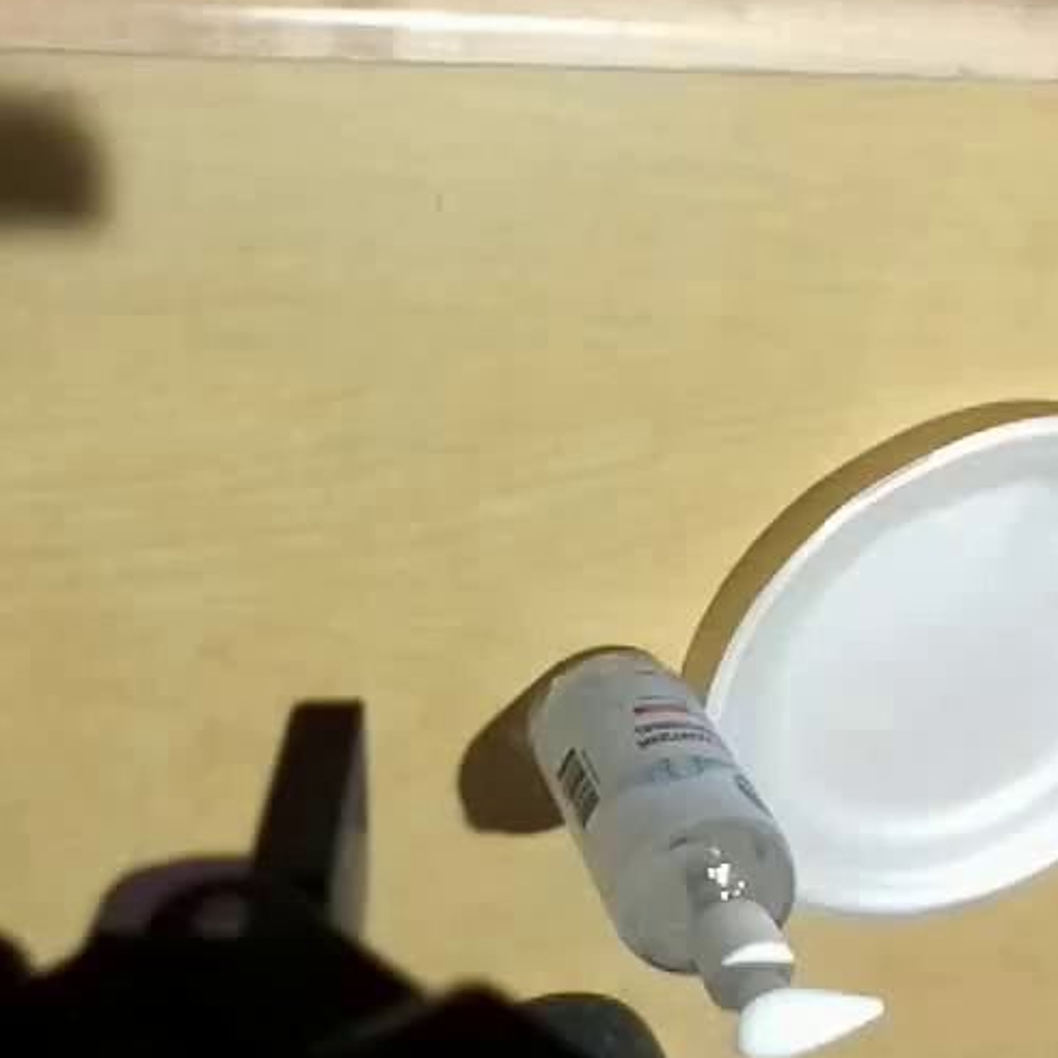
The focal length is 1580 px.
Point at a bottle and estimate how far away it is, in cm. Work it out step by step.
Pixel: (646, 782)
Edge pixels: (608, 907), (768, 814)
Size in pixels = √((768 − 608)² + (907 − 814)²) = 185 px
Real size ≈ 5.5 cm
Depth = focal length × real size / size in pixels = 1580 × 5.5 / 185 = 47.0 cm
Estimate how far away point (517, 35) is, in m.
0.42
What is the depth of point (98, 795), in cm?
51.5
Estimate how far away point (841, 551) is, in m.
0.54
